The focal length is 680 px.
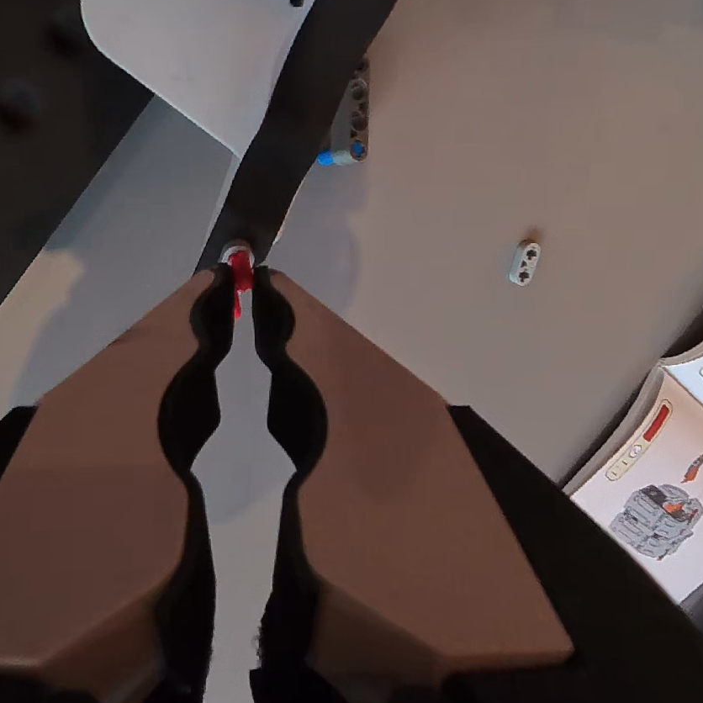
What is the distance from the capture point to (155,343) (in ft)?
0.344

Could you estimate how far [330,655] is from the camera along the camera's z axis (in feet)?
0.239

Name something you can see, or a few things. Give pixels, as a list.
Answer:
- small red pin (240, 283)

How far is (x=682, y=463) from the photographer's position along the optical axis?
0.319 m

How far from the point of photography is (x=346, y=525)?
0.079 meters

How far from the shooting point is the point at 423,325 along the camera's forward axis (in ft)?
0.803
